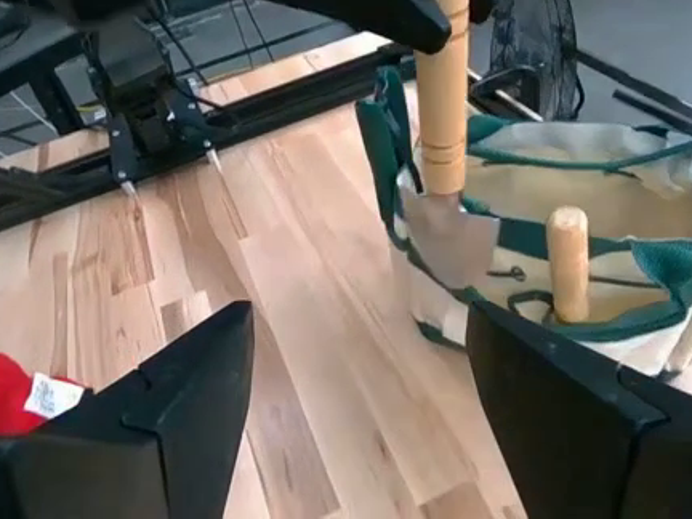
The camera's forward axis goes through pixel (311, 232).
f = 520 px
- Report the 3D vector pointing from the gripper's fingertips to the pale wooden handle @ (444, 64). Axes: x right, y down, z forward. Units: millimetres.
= [30, -72, 58]
